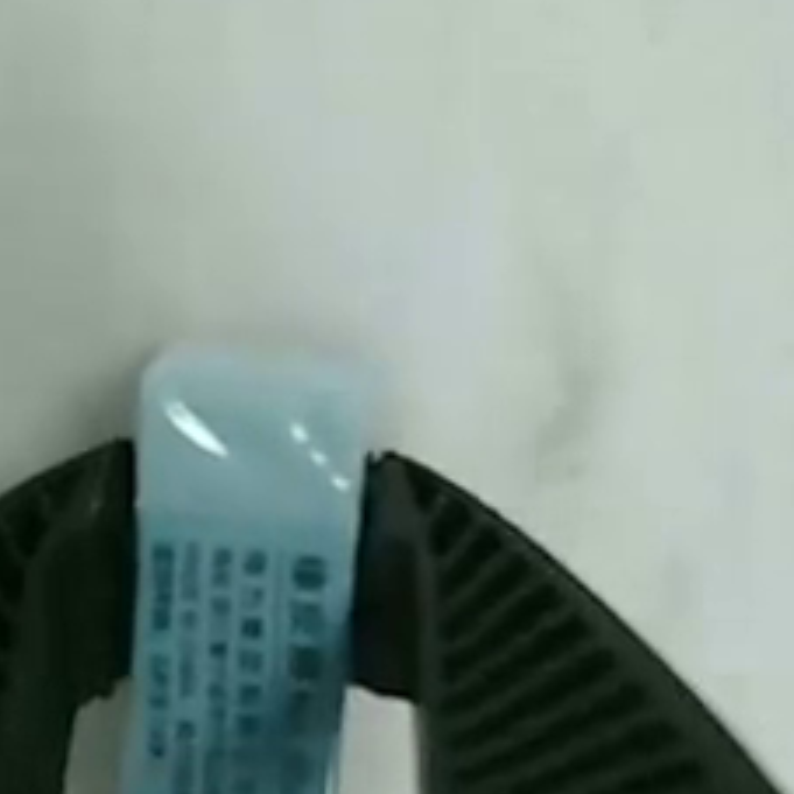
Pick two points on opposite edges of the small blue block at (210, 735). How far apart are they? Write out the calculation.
Real span ≈ 1.8 cm
Edge pixels: (131, 732), (340, 741)
Span in the image = sqrt((340 - 131)^2 + (741 - 732)^2) = 209 px
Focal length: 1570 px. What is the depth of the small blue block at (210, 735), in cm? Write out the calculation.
Depth = focal length * real span / span in the image = 1570 * 1.8 / 209 = 13.5 cm
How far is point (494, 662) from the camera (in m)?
0.108
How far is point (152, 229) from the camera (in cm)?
14.5
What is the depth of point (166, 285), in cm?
14.7
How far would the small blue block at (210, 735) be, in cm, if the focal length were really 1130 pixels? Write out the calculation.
Depth = focal length * real span / span in the image = 1130 * 1.8 / 209 = 9.7 cm
